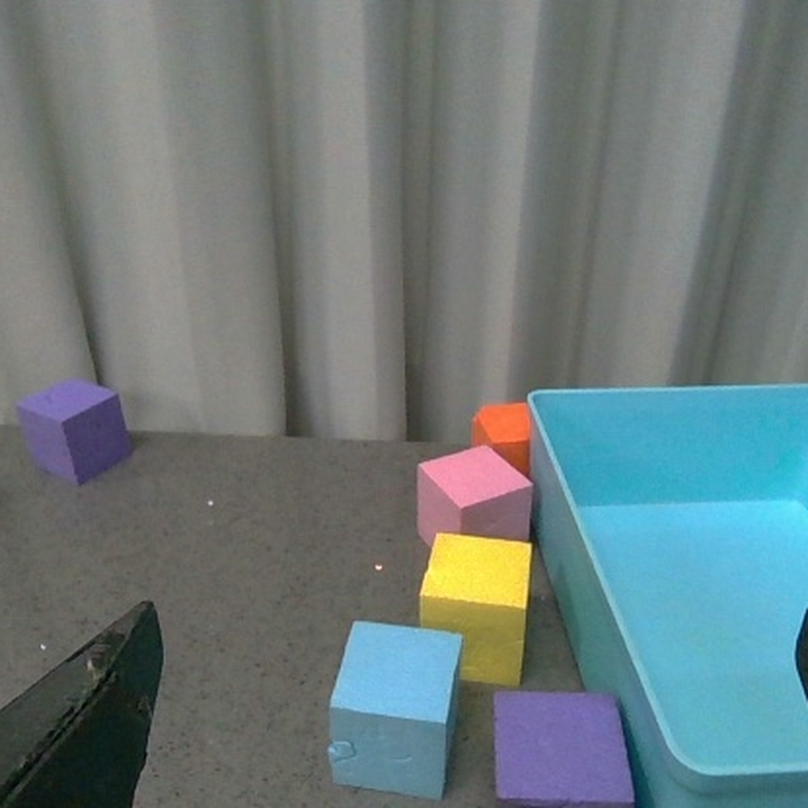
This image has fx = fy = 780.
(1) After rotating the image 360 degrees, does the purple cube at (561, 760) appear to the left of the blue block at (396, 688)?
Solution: no
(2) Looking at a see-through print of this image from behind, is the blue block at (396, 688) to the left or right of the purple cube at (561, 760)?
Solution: right
